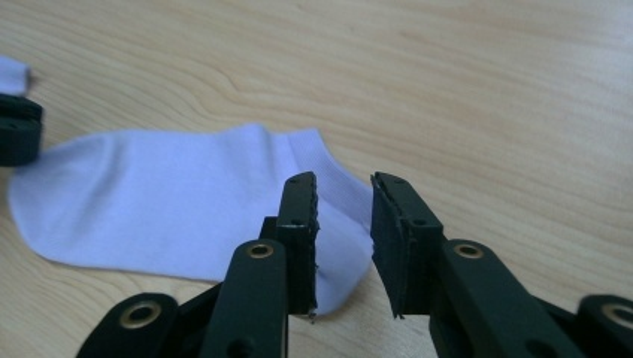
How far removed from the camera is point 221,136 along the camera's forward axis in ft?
0.609

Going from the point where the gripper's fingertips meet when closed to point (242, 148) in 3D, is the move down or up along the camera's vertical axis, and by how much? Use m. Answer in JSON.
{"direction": "up", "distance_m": 0.023}

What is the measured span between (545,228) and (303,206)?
0.409ft

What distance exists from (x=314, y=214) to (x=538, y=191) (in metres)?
0.129

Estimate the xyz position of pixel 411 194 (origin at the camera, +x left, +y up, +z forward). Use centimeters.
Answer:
(-2.6, -0.4, 8.8)

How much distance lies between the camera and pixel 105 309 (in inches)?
5.21

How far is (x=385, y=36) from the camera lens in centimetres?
23.7

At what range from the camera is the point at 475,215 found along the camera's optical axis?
0.493 ft

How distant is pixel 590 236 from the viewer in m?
0.142

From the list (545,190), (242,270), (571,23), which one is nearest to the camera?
(242,270)

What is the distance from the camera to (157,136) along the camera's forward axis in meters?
0.188

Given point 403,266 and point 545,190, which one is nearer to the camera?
point 403,266

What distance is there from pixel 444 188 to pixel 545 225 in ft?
0.151

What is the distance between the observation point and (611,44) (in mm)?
220

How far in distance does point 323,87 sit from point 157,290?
146 millimetres

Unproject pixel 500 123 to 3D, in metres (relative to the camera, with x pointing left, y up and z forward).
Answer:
(-0.105, 0.032, 0.183)

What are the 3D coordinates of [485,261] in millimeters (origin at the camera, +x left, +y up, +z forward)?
(-35, -17, 66)

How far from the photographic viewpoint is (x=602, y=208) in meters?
0.149

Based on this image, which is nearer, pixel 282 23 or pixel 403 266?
pixel 403 266

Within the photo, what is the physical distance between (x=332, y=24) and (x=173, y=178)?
0.169 meters

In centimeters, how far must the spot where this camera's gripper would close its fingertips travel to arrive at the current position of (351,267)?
3.3

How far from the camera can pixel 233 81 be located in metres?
0.215

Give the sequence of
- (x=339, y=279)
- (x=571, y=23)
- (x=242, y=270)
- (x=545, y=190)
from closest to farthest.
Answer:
(x=242, y=270)
(x=339, y=279)
(x=545, y=190)
(x=571, y=23)

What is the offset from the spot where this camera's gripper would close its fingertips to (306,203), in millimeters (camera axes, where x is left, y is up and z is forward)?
(11, 0, -29)

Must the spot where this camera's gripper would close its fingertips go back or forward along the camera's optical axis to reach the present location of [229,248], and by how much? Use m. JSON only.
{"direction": "forward", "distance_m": 0.032}

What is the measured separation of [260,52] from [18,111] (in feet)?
0.467
